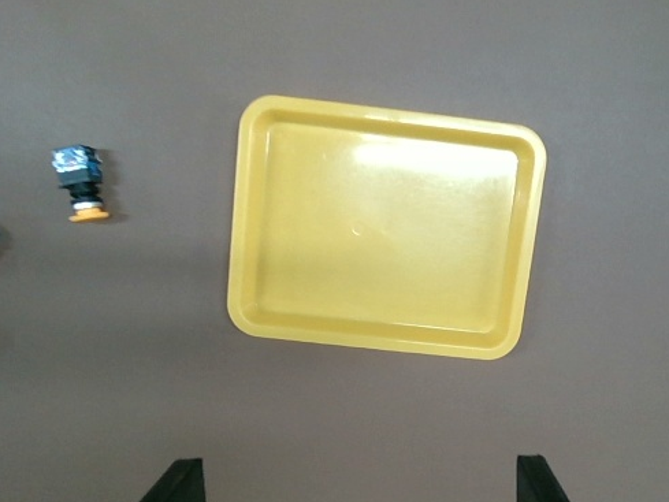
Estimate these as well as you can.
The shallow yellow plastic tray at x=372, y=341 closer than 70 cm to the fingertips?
yes

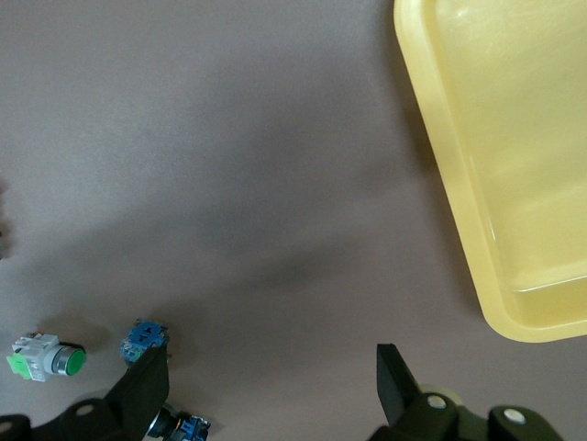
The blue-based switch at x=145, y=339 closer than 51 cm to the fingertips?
yes

